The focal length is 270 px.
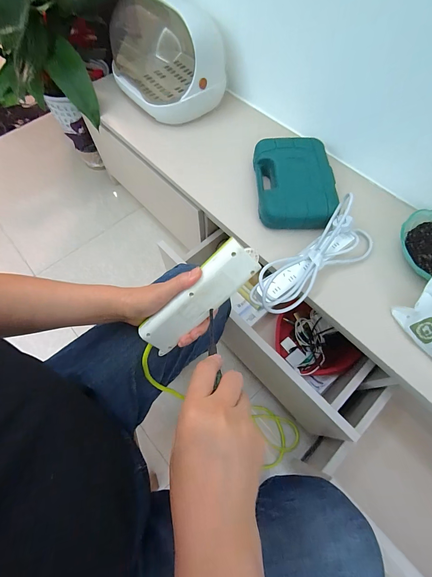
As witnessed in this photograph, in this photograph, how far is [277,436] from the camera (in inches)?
29.02

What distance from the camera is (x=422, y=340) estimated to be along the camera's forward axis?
0.471 metres

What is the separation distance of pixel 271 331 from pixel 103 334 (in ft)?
1.724

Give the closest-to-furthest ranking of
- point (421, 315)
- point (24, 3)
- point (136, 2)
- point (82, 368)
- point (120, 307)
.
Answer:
point (120, 307)
point (82, 368)
point (421, 315)
point (24, 3)
point (136, 2)

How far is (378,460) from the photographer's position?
0.626 meters

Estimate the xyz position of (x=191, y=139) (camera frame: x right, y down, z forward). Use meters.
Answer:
(-0.072, -0.438, 0.800)

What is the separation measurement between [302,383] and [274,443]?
0.323 metres

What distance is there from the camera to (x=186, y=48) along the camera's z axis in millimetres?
769

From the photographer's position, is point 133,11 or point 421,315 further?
point 133,11

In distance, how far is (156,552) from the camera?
326 millimetres

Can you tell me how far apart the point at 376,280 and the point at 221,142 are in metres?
0.570

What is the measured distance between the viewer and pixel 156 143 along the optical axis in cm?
81.2

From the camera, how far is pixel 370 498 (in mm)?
599

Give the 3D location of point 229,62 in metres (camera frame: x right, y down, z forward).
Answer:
(0.043, -0.738, 0.890)

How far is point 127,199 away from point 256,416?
96.5 centimetres

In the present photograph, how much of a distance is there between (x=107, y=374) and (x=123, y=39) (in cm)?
94.1

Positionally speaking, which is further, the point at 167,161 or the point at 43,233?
the point at 43,233

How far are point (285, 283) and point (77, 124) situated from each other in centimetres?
111.3

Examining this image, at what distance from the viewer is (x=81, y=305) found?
1.145 feet

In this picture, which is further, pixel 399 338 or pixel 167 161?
pixel 167 161

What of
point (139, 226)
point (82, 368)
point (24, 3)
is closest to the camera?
point (82, 368)

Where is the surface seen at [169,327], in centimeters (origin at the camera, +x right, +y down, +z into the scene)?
(-6.1, 5.1, 35.4)

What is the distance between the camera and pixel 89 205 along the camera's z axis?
3.903ft
